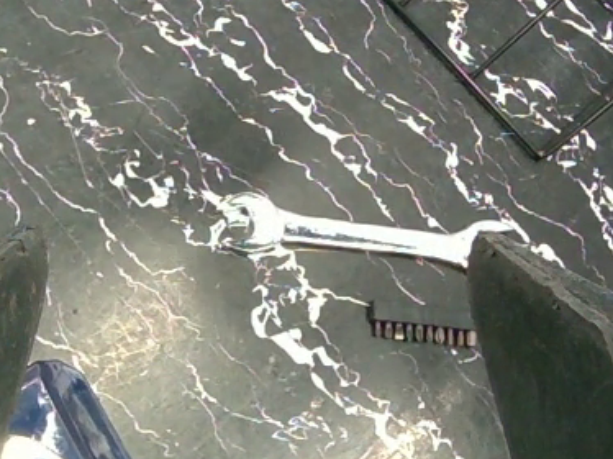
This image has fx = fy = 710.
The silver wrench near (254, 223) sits 48.9 centimetres from the camera.
